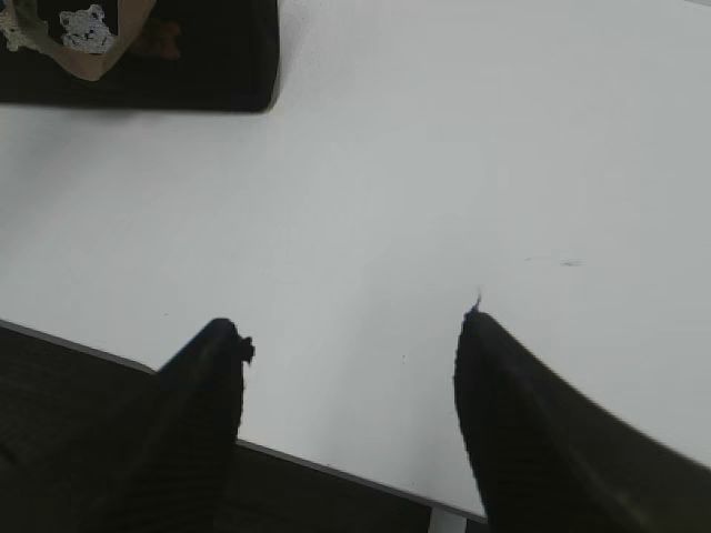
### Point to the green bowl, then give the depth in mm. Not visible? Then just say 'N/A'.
N/A

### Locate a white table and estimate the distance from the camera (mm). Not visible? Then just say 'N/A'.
(444,146), 442 mm

